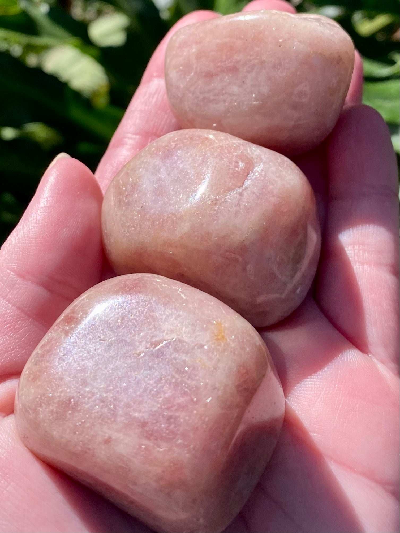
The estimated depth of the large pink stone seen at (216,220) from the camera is 6in.
